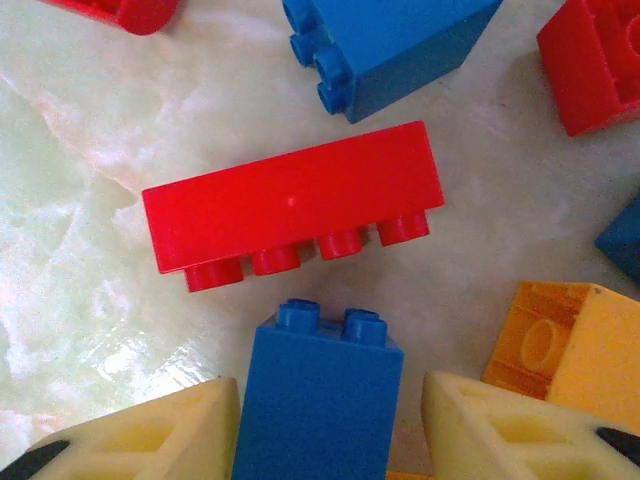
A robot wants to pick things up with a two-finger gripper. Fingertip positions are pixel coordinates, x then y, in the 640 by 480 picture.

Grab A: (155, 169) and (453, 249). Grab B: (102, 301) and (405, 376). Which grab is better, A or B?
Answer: A

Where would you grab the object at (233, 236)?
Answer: [[282, 138], [323, 306]]

